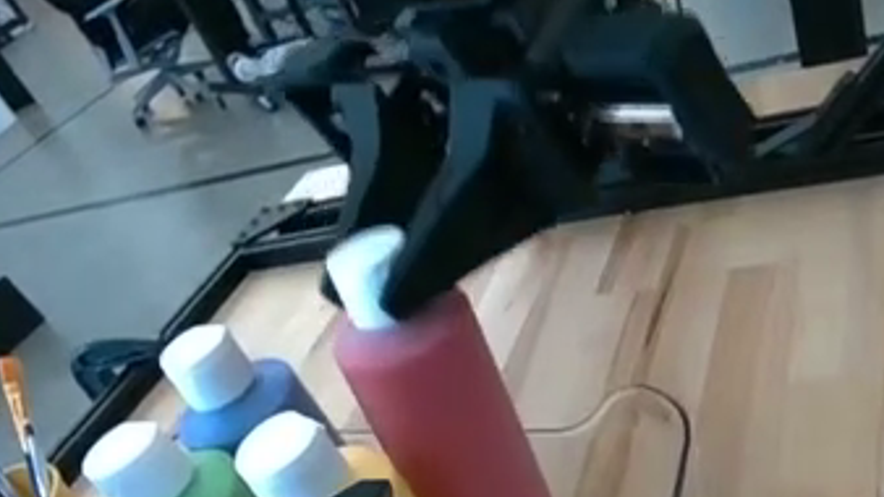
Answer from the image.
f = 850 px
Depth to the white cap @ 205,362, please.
Approximately 30.7 cm
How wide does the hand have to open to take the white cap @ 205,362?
Approximately 2.6 cm
